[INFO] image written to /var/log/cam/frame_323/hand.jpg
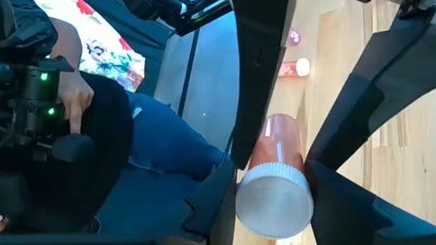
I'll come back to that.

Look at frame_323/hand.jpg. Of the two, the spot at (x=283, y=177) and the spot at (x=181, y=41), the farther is the spot at (x=181, y=41).
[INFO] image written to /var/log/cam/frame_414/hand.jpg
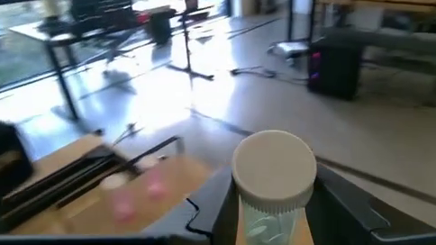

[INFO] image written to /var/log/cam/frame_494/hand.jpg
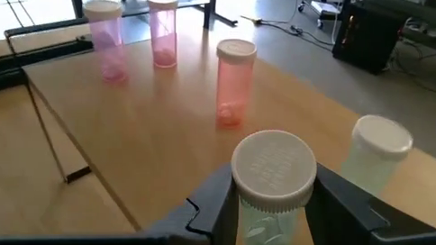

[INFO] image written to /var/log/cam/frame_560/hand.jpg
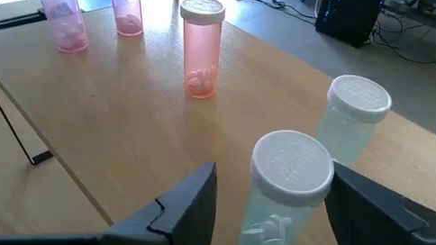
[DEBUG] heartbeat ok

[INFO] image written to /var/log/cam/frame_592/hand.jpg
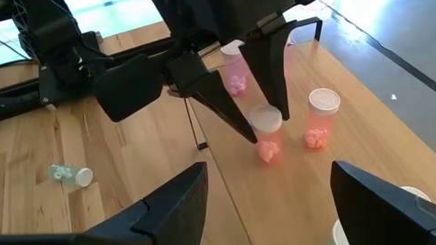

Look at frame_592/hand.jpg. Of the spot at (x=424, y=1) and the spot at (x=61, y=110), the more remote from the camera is the spot at (x=424, y=1).
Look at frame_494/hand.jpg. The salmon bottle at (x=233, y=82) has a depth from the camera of twenty centimetres.
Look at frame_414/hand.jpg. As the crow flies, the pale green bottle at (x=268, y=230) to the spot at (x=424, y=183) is two hundred six centimetres.
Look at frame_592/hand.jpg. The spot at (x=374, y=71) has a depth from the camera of one hundred seventy-three centimetres.
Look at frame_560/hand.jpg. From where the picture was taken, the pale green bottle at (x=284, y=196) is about eight centimetres away.
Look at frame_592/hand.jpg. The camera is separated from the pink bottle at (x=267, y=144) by twenty-eight centimetres.
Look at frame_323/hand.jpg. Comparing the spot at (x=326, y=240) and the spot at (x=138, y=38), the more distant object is the spot at (x=138, y=38).
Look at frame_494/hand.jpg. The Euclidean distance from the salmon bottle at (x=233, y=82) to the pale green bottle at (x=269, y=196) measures thirteen centimetres.
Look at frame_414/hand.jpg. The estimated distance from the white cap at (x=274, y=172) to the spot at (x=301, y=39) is three hundred eighty-one centimetres.
